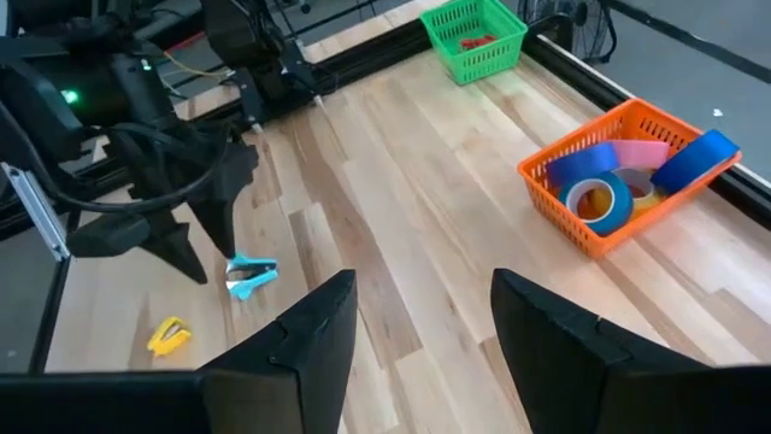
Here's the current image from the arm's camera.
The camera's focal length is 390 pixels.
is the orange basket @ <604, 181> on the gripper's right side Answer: Yes.
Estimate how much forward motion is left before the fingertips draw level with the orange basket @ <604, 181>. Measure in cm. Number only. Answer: 24.0
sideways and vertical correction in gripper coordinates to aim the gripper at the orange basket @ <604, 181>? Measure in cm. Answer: 17.7 right, 3.6 down
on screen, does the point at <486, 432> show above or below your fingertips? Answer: Below.
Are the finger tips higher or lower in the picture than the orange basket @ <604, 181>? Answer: Lower.
